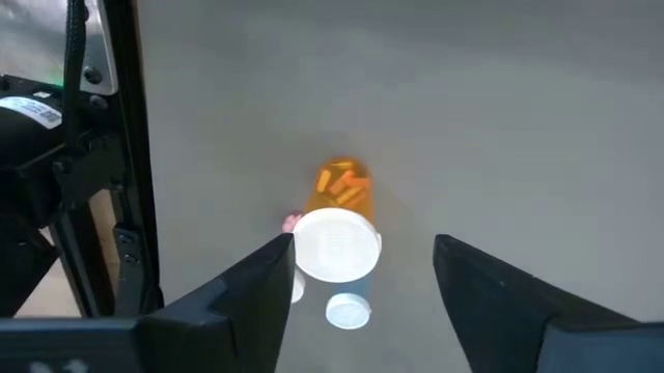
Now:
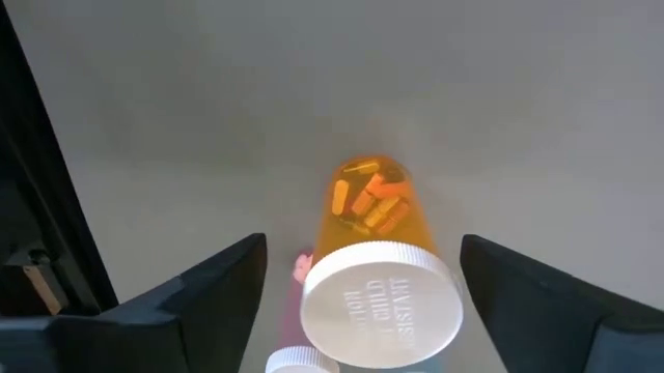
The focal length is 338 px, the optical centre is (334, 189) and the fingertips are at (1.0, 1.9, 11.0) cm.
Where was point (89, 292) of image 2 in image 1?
[140, 214]
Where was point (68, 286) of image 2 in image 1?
[127, 206]
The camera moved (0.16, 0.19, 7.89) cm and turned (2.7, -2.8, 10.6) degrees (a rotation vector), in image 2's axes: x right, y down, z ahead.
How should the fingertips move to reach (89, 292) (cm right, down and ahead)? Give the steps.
Same point in image 1: (140, 214)
Lens distortion: small
Corrected for the turn = (140, 214) rotated by (-2.7, 2.8, -10.6) degrees = (169, 262)
Disparity in x = 169 - 89 = 80 px
Pixels from centre = 169 - 334 = -165 px
Depth = (focal length × move right - pixels from centre × move ahead) / disparity = (338 × 0.16 - (-165) × 7.89) / 80 = (54.08 - (-1301.85)) / 80 = 1355.93 / 80 = 16.9 cm
Right of the camera ≈ -12.5 cm
Down from the camera ≈ 5.2 cm
From the fingertips = (right, down, depth) - fingertips = (-12.5, 5.2, 16.9) - (1.0, 1.9, 11.0) = (-13.5, 3.3, 5.9) cm
Would the fingertips close on that exact spot? no
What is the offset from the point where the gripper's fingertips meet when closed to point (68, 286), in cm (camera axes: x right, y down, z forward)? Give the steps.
Same point in image 1: (127, 206)
Lens distortion: small
Corrected for the turn = (127, 206) rotated by (-2.7, 2.8, -10.6) degrees = (156, 257)
Disparity in x = 156 - 68 = 88 px
Pixels from centre = 156 - 334 = -178 px
Depth = (focal length × move right - pixels from centre × move ahead) / disparity = (338 × 0.16 - (-178) × 7.89) / 88 = (54.08 - (-1404.42)) / 88 = 1458.5 / 88 = 16.6 cm
Right of the camera ≈ -13.3 cm
Down from the camera ≈ 4.8 cm
From the fingertips = (right, down, depth) - fingertips = (-13.3, 4.8, 16.6) - (1.0, 1.9, 11.0) = (-14.3, 2.9, 5.6) cm
Would the fingertips close on that exact spot? no
